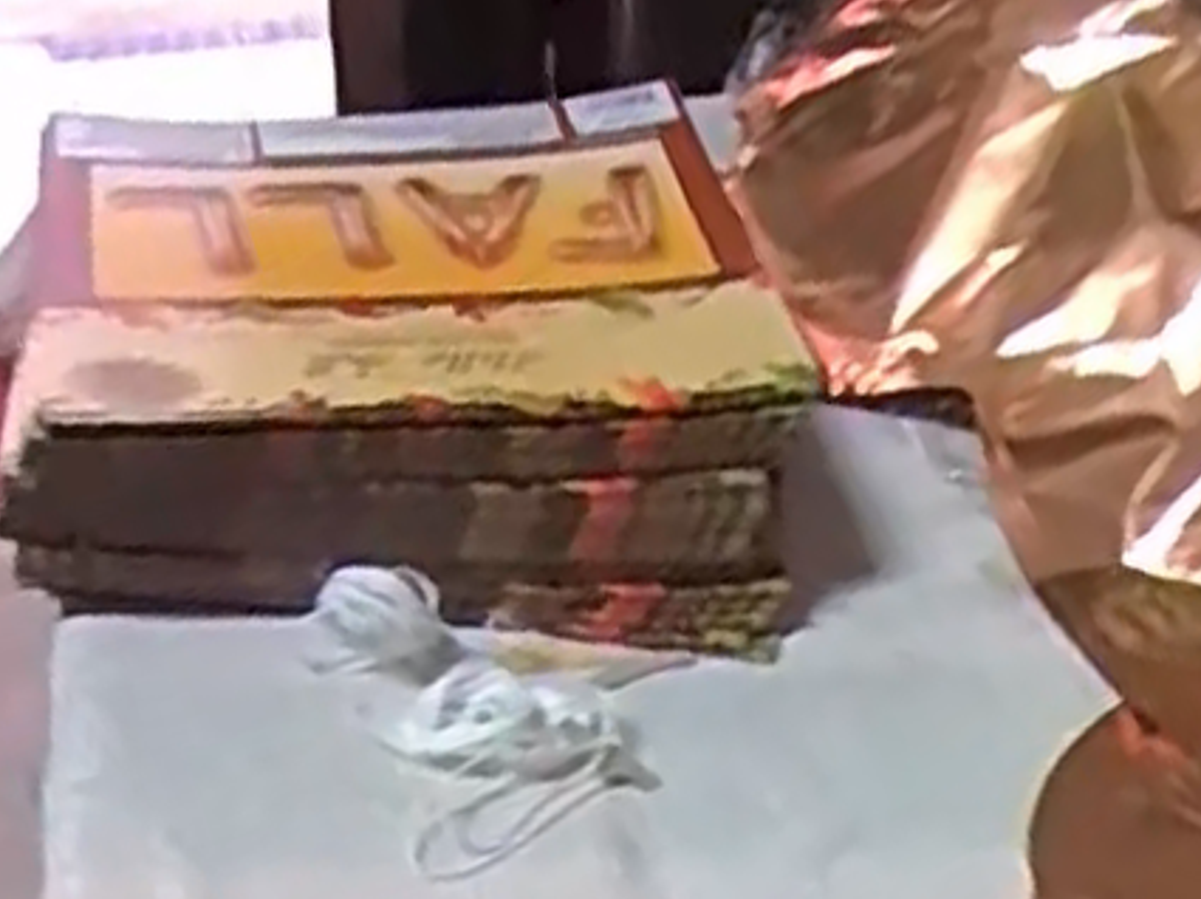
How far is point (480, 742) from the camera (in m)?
0.452
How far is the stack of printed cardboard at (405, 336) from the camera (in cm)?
53.9
